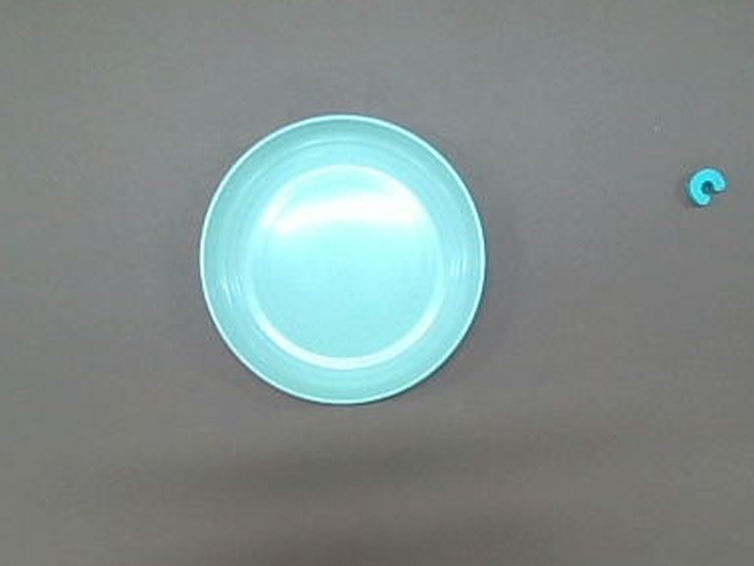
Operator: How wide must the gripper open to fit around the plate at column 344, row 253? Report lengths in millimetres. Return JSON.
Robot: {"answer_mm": 197}
